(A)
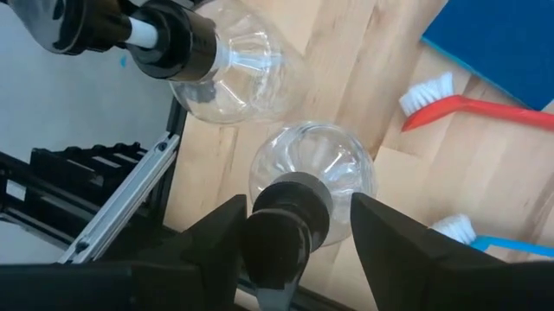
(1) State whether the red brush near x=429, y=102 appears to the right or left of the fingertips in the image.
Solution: right
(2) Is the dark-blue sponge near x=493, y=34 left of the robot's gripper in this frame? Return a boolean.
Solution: false
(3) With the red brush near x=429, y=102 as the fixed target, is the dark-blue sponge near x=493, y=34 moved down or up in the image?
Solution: down
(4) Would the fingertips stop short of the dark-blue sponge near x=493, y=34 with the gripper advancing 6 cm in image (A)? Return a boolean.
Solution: true
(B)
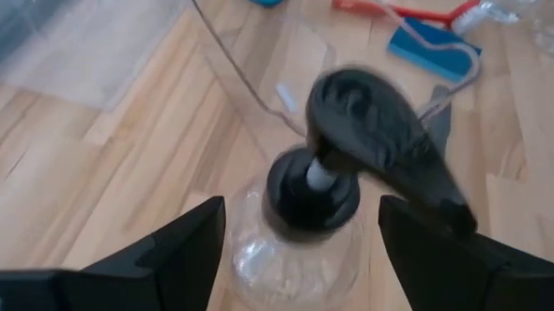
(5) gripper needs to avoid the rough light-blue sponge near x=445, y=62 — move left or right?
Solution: left
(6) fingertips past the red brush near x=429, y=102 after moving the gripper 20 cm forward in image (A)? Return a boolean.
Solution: true
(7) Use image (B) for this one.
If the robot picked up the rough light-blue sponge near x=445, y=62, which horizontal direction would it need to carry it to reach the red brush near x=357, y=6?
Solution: left
